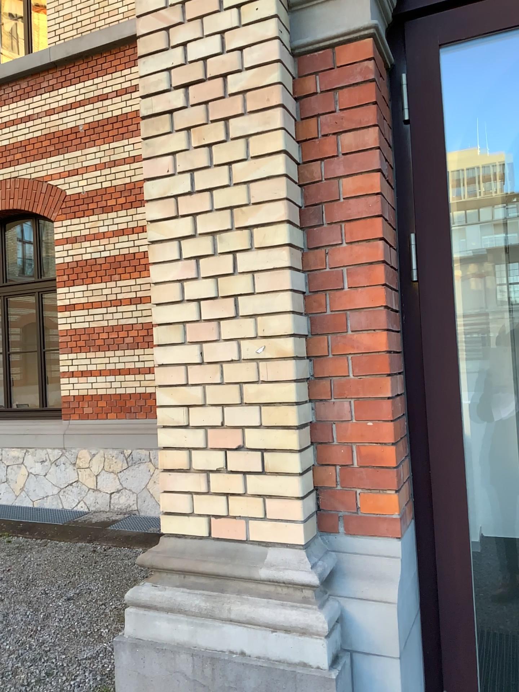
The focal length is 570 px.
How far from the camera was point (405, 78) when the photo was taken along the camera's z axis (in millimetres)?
1952

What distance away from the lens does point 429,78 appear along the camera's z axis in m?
1.95

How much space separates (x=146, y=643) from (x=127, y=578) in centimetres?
271

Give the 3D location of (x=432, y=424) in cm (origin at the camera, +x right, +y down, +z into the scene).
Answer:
(58, 29, 192)

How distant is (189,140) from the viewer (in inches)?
74.0

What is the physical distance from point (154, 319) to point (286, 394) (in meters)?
0.52

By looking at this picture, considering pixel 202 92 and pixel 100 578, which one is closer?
pixel 202 92

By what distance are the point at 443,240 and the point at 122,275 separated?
1.11m

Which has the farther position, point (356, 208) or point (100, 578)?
point (100, 578)

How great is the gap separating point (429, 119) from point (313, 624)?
162cm

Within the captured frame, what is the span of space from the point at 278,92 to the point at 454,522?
4.91ft

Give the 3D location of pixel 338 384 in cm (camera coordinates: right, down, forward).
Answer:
(25, 14, 180)

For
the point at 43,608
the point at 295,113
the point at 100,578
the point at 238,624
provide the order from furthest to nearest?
1. the point at 100,578
2. the point at 43,608
3. the point at 295,113
4. the point at 238,624

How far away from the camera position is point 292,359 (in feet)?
5.88

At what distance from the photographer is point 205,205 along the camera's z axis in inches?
73.0

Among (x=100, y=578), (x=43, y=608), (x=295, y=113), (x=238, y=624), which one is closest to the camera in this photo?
(x=238, y=624)

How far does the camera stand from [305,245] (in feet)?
6.11

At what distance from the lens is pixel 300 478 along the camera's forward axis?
173 centimetres

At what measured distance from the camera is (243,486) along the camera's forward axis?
1.79 m

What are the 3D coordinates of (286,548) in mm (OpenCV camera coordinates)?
(84, 630, 1720)

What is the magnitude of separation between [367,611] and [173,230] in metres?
1.32

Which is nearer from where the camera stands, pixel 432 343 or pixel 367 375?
pixel 367 375

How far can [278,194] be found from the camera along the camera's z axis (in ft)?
5.77
